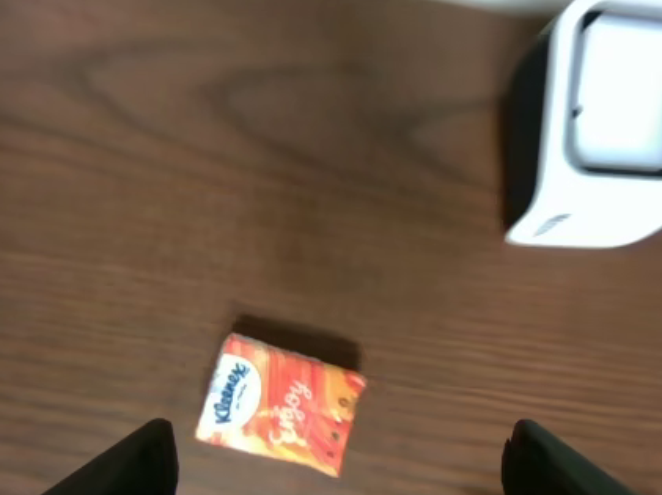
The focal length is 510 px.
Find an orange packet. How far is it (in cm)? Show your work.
Position in the image: (282, 395)
Endpoints: (211, 385), (351, 427)
Span in pixels = sqrt((351 - 211)^2 + (427 - 385)^2) = 146 px
True span ≈ 7.2 cm
Depth = focal length * true span / span in pixels = 510 * 7.2 / 146 = 25.2 cm
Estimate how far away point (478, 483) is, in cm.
28.6
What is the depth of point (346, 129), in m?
0.316
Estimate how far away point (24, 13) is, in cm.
30.0
